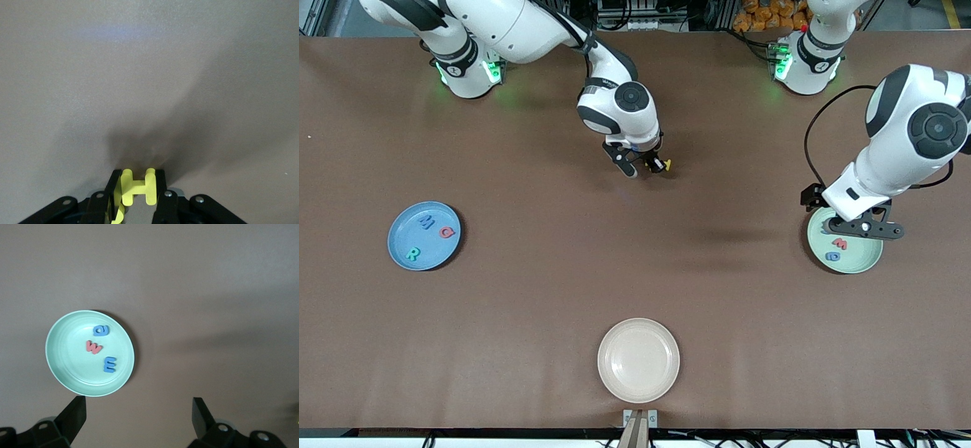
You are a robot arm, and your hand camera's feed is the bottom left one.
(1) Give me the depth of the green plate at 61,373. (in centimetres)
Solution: It's about 42.2 cm away.
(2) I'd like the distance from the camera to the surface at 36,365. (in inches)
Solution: 17.3 in, roughly.
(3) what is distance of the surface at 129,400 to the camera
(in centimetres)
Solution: I'd estimate 44.5 cm.
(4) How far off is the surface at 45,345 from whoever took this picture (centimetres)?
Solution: The surface at 45,345 sits about 42.6 cm away.
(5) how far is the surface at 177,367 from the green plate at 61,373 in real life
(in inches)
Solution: Around 10.7 in, point to point.
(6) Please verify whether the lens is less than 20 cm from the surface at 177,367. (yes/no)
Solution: no
